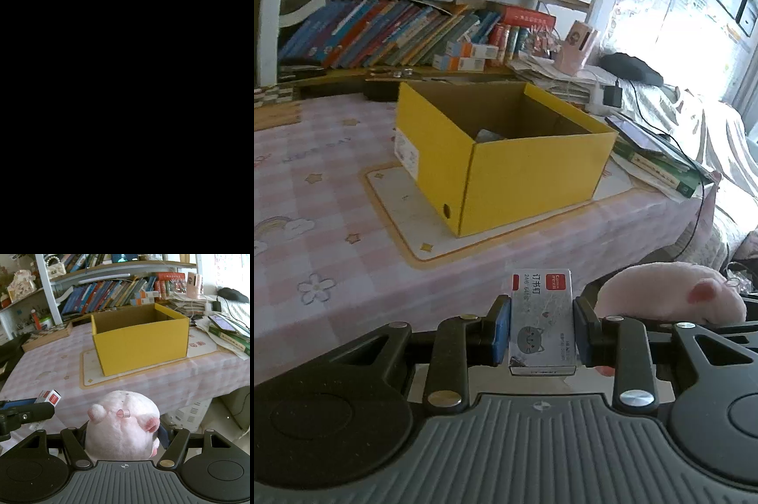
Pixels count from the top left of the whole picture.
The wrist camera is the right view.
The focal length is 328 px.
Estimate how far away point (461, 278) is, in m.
0.33
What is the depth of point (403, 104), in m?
0.40
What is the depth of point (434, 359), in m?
0.07
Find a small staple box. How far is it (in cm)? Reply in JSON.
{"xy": [541, 323], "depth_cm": 12.4}
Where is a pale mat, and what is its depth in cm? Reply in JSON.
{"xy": [399, 216], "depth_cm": 36.1}
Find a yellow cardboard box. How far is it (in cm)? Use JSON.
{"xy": [504, 164], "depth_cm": 33.1}
